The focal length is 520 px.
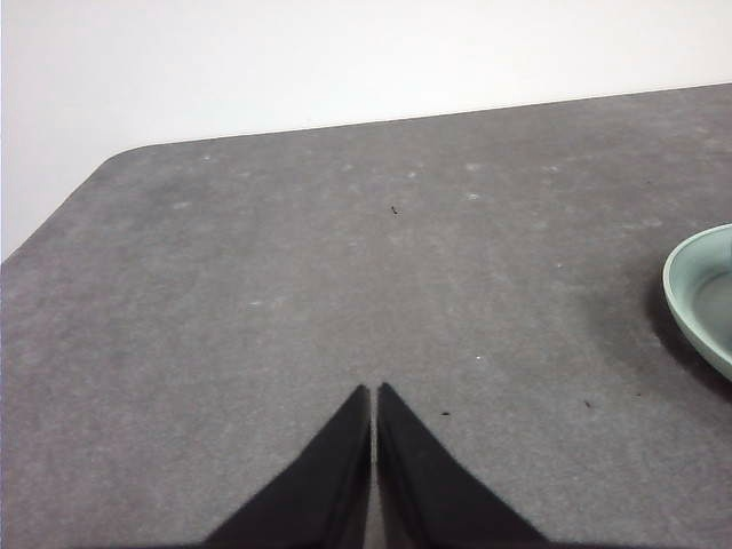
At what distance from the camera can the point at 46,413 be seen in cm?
29.3

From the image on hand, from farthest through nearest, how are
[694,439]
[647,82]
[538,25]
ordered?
[647,82]
[538,25]
[694,439]

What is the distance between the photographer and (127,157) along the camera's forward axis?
0.669 m

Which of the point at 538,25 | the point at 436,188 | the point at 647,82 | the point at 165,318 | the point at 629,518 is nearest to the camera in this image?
the point at 629,518

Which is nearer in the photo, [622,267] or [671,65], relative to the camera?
[622,267]

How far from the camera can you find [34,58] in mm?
630

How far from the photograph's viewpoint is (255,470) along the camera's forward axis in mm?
250

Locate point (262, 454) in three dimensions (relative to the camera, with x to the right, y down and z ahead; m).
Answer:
(-0.055, 0.089, 0.258)

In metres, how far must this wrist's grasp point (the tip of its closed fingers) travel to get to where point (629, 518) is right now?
0.157

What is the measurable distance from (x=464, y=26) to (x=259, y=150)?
29.9 cm

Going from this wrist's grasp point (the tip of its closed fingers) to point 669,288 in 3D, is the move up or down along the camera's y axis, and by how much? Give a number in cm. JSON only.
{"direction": "up", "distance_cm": 2.2}

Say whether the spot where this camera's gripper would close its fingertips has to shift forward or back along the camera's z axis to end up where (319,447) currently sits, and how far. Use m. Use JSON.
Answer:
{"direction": "back", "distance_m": 0.032}

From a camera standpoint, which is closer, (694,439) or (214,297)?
(694,439)

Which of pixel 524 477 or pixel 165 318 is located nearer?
pixel 524 477

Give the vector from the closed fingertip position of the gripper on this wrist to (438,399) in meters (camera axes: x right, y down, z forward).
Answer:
(0.033, 0.037, 0.156)

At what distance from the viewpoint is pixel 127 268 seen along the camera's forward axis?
0.424 meters

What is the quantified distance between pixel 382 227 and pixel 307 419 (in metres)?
0.215

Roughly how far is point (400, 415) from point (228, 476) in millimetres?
177

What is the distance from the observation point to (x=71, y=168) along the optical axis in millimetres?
702

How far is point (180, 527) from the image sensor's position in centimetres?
22.9

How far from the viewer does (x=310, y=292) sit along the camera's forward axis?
37.4 centimetres

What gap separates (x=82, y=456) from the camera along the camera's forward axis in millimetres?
266

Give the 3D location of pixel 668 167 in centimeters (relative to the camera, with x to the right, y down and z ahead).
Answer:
(28.3, -10.4, 50.4)

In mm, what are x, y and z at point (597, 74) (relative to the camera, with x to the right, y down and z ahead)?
(297, -267, 695)

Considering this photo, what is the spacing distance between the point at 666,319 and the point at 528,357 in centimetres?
9.2

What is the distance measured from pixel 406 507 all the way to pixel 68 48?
2.398 feet

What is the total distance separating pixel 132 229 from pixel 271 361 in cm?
25.4
